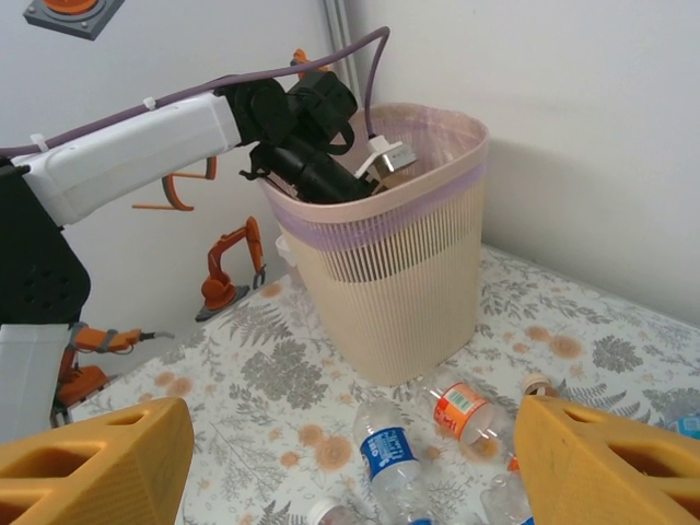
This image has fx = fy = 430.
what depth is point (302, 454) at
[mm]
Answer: 535 millimeters or so.
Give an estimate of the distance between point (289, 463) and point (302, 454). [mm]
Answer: Somewhere around 19 millimeters.
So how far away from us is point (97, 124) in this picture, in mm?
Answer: It's roughly 370 millimeters from the lens.
